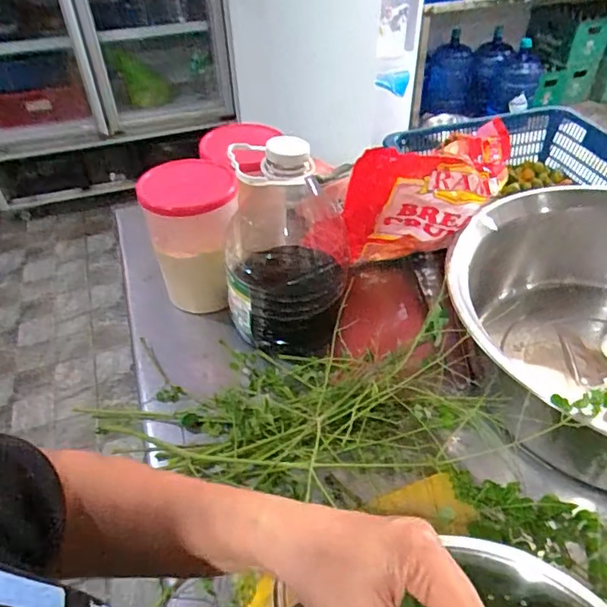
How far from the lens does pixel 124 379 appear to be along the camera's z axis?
1.797 m

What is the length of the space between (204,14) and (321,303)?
2.269 meters

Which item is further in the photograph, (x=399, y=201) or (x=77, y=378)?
(x=77, y=378)

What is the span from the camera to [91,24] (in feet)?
6.558

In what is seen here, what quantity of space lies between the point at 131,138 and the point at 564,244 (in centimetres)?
204.7

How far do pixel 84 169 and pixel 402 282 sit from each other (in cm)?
206.7

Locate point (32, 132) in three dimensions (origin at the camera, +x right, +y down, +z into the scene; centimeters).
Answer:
(-114.2, -71.9, 217.5)

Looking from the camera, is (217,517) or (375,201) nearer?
(217,517)

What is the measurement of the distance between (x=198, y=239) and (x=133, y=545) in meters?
0.428

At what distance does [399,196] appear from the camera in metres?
0.616

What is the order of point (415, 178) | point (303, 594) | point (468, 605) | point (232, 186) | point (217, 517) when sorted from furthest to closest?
point (232, 186) → point (415, 178) → point (217, 517) → point (303, 594) → point (468, 605)

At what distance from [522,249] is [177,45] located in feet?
6.585

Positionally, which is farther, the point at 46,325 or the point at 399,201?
the point at 46,325

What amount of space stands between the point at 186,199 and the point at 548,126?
766mm

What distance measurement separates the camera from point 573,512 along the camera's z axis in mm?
540

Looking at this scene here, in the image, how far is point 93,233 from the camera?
245.3 centimetres

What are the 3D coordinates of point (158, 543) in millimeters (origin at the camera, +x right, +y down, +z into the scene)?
(-91, 150, 324)

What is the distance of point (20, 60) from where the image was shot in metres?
1.994

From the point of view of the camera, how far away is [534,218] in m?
0.731

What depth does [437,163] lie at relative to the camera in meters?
0.602

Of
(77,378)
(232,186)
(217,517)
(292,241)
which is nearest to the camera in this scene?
(217,517)

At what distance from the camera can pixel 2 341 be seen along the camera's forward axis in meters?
1.855

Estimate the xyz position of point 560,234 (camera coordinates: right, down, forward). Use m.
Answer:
(0.375, -0.100, 0.753)
